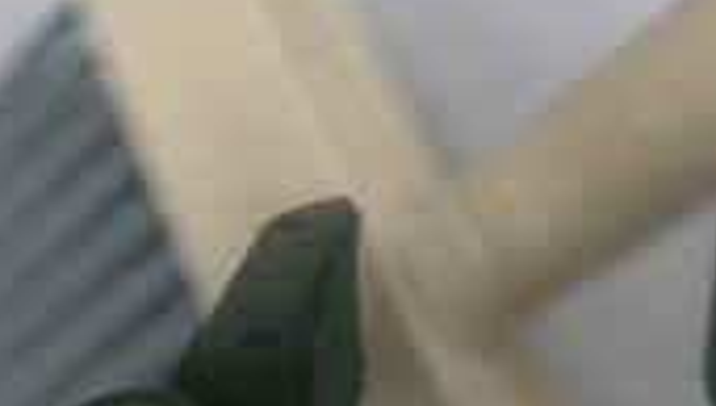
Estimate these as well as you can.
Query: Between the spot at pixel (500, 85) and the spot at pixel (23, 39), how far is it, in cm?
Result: 9.9 centimeters
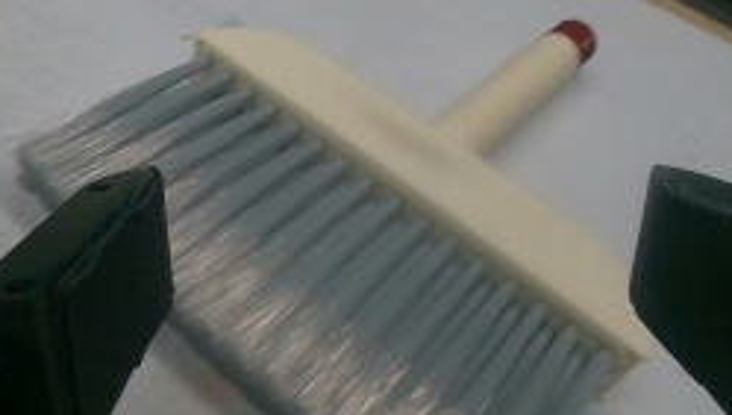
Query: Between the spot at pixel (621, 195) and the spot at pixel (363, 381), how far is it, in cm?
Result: 15.3 centimeters
